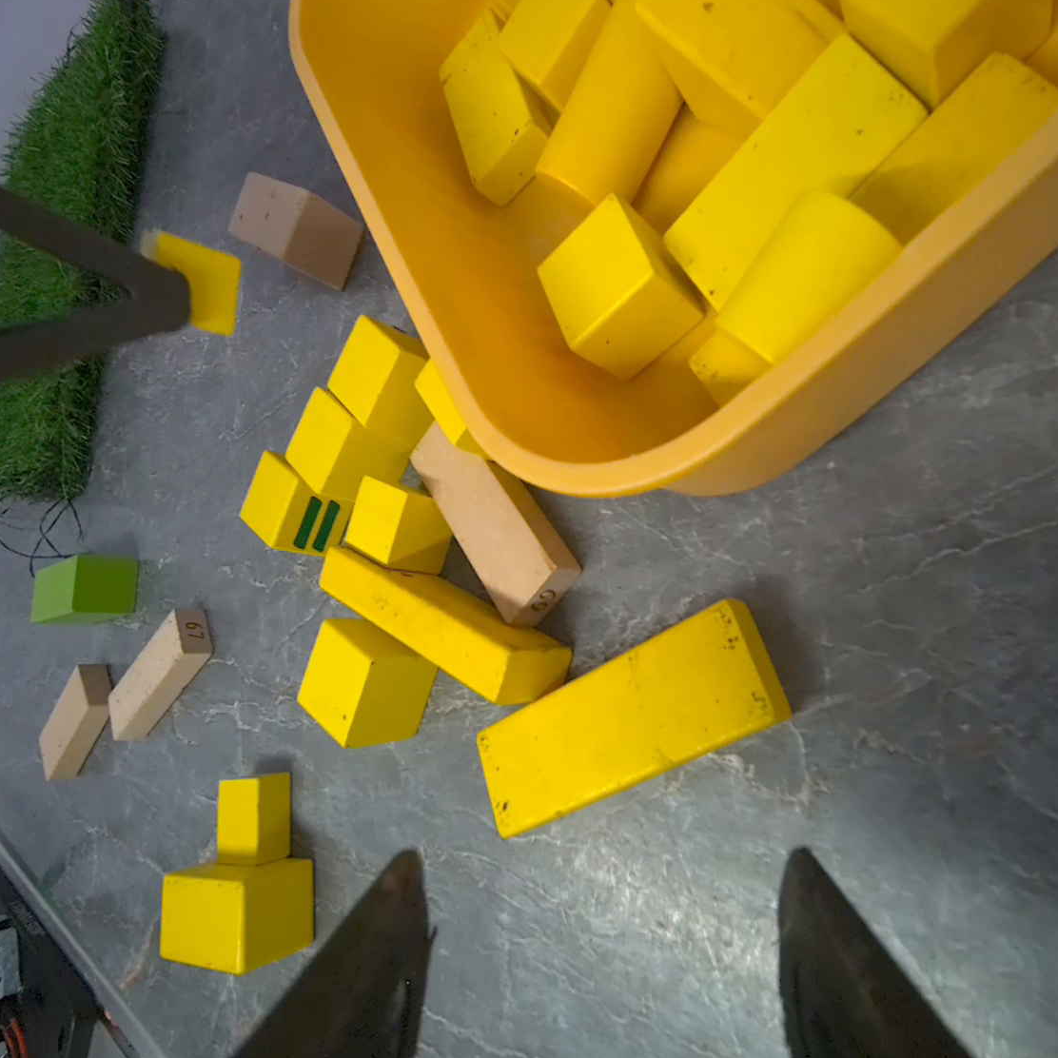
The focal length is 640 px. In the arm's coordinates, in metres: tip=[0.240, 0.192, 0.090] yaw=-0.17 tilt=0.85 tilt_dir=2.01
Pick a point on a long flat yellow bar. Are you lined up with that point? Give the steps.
Long flat yellow bar: at (630, 714)
Going straight down, the gripper lands at: (770, 802)
Error right in the image ≈ -0.032 m
Error up in the image ≈ 0.020 m
Image right, in the arm's axes = (cos(yaw), sin(yaw)) = (cos(-0.17), sin(-0.17)) = (0.986, -0.169)
Image up, in the arm's axes = (-sin(yaw), cos(yaw)) = (0.169, 0.986)
Move = error right × image right + error up × image up = -0.032 × (0.986, -0.169) + 0.020 × (0.169, 0.986) = (-0.028, 0.025) m
New position = tip + move = (0.240, 0.192) + (-0.028, 0.025) = (0.212, 0.217) m
Length of the move = √((-0.028)² + 0.025²) = 0.038 m
Lined up (within 0.02 m)? 0.038 ≥ 0.02, so no
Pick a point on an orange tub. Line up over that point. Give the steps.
Orange tub: at (367, 149)
Going straight down, the gripper lands at: (770, 802)
Error right in the image ≈ -0.092 m
Error up in the image ≈ 0.170 m
Image right, in the arm's axes = (cos(yaw), sin(yaw)) = (cos(-0.17), sin(-0.17)) = (0.986, -0.169)
Image up, in the arm's axes = (-sin(yaw), cos(yaw)) = (0.169, 0.986)
Move = error right × image right + error up × image up = -0.092 × (0.986, -0.169) + 0.170 × (0.169, 0.986) = (-0.062, 0.183) m
New position = tip + move = (0.240, 0.192) + (-0.062, 0.183) = (0.178, 0.375) m
Length of the move = √((-0.062)² + 0.183²) = 0.193 m
Lined up already (within 0.02 m)? 0.193 ≥ 0.02, so no
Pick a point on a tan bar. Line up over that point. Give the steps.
Tan bar: at (499, 527)
Going straight down, the gripper lands at: (770, 802)
Error right in the image ≈ -0.079 m
Error up in the image ≈ 0.071 m
Image right, in the arm's axes = (cos(yaw), sin(yaw)) = (cos(-0.17), sin(-0.17)) = (0.986, -0.169)
Image up, in the arm's axes = (-sin(yaw), cos(yaw)) = (0.169, 0.986)
Move = error right × image right + error up × image up = -0.079 × (0.986, -0.169) + 0.071 × (0.169, 0.986) = (-0.066, 0.083) m
New position = tip + move = (0.240, 0.192) + (-0.066, 0.083) = (0.174, 0.275) m
Length of the move = √((-0.066)² + 0.083²) = 0.106 m
Lined up already (within 0.02 m)? 0.106 ≥ 0.02, so no
